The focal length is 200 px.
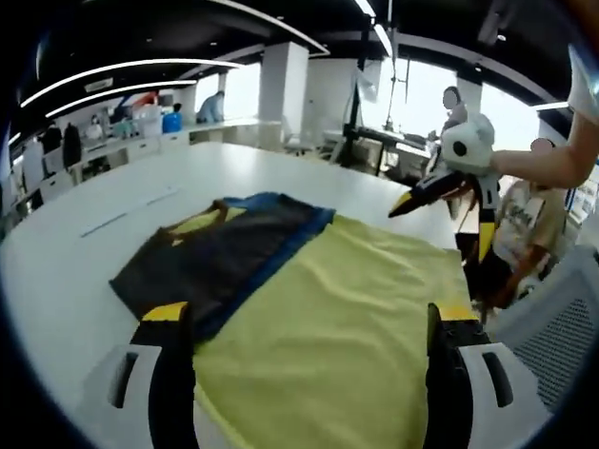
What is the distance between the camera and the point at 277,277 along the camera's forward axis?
21.8cm

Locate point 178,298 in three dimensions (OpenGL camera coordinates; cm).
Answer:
(-12.5, -7.6, -17.0)

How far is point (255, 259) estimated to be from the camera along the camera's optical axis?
236 millimetres

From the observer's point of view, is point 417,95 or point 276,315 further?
point 417,95

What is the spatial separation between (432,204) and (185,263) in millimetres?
562

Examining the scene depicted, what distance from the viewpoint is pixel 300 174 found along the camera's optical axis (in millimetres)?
547

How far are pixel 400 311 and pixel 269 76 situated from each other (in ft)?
14.52

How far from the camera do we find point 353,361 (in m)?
0.14

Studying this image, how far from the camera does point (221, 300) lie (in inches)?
7.01

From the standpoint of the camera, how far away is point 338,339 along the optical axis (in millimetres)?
158

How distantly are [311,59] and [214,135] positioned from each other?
3099 mm

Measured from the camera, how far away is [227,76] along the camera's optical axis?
14.157 feet

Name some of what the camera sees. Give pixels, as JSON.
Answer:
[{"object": "white table", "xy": [52, 254]}]

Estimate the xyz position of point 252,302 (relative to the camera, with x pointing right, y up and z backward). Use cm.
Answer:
(-4.6, -7.6, -18.6)

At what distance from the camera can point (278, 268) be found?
23.0cm

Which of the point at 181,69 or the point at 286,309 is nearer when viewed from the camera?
the point at 286,309

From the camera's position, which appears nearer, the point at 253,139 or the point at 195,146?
the point at 195,146

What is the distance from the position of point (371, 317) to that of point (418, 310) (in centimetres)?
5.9
